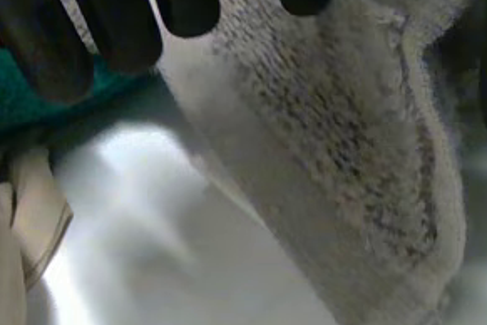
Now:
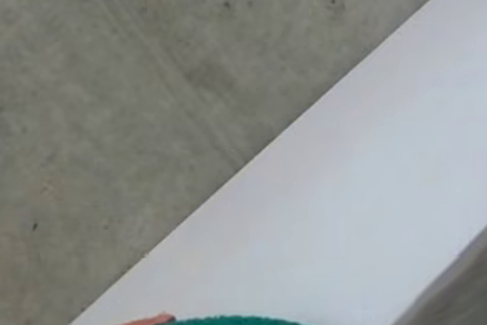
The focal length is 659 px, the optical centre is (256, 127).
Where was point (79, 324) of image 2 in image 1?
out of view
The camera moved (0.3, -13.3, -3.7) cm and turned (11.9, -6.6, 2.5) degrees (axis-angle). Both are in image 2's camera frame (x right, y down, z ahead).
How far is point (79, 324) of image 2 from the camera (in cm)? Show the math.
Match in image 1: out of view, so can't triangulate
Estimated depth ≈ 65.5 cm
